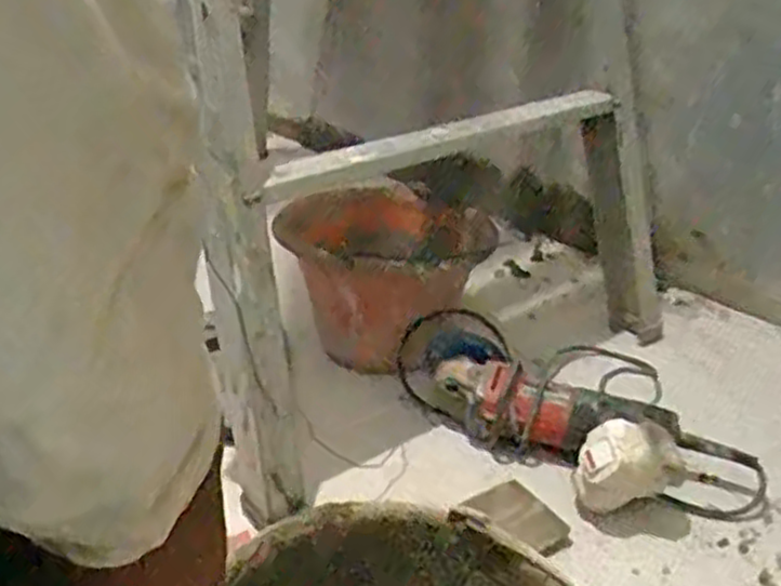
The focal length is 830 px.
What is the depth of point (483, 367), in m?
0.807
